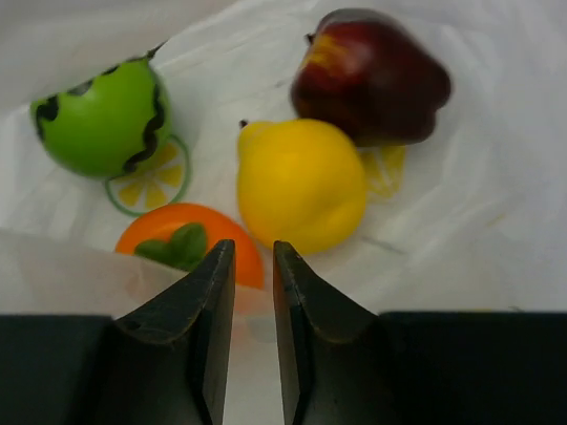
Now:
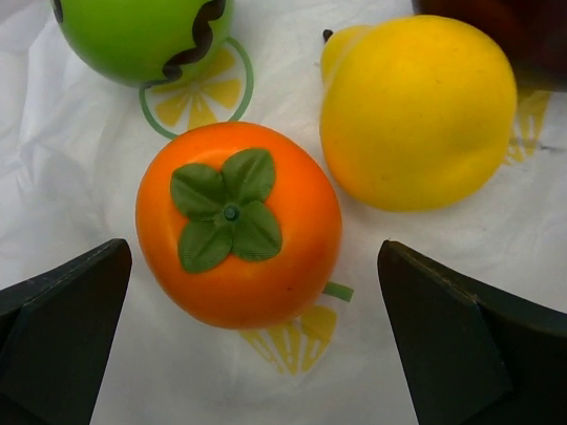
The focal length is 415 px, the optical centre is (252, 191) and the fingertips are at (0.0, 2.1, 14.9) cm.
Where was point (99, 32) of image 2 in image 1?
[72, 145]
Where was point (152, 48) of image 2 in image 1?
[113, 154]
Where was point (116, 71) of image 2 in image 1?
[86, 172]
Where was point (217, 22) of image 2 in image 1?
[160, 130]
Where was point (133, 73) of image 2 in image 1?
[100, 172]
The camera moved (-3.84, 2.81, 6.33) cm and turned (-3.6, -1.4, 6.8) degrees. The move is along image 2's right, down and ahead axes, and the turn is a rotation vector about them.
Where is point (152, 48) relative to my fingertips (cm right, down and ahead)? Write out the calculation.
Match in image 1: (113, 154)
Lens distortion: small
Without the rotation = (113, 154) rotated by (3.6, 1.4, -6.8) degrees = (118, 144)
Disparity in y = 144 - 48 = 96 px
Pixels from centre = 144 - 191 = -47 px
Depth = (focal length * move down - pixels from centre * move ahead) / disparity = (415 * 2.81 - (-47) * 6.33) / 96 = (1166.15 - (-297.51)) / 96 = 1463.66 / 96 = 15.2 cm
Right of the camera = (x - centre x) * depth / focal length = (152 - 252) * 15.2 / 415 = -3.7 cm
Down from the camera = (y - centre y) * depth / focal length = (48 - 191) * 15.2 / 415 = -5.2 cm
From the fingertips = (right, down, depth) - fingertips = (-3.7, -5.2, 15.2) - (0.0, 2.1, 14.9) = (-3.7, -7.3, 0.3) cm
Between the fingers? no
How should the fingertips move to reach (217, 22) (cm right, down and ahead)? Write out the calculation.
Match in image 1: (160, 130)
Lens distortion: small
Without the rotation = (160, 130) rotated by (3.6, 1.4, -6.8) degrees = (162, 114)
Disparity in y = 114 - 22 = 92 px
Pixels from centre = 114 - 191 = -77 px
Depth = (focal length * move down - pixels from centre * move ahead) / disparity = (415 * 2.81 - (-77) * 6.33) / 92 = (1166.15 - (-487.41)) / 92 = 1653.56 / 92 = 18.0 cm
Right of the camera = (x - centre x) * depth / focal length = (217 - 252) * 18.0 / 415 = -1.5 cm
Down from the camera = (y - centre y) * depth / focal length = (22 - 191) * 18.0 / 415 = -7.3 cm
From the fingertips = (right, down, depth) - fingertips = (-1.5, -7.3, 18.0) - (0.0, 2.1, 14.9) = (-1.5, -9.4, 3.1) cm
Between the fingers? no
